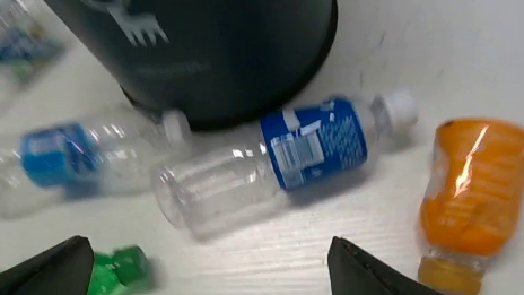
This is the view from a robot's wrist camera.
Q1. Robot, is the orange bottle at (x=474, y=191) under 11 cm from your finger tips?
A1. No

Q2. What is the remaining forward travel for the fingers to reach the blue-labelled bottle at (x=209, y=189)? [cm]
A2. Still 17.4 cm.

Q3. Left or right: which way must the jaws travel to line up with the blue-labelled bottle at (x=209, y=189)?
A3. Left!

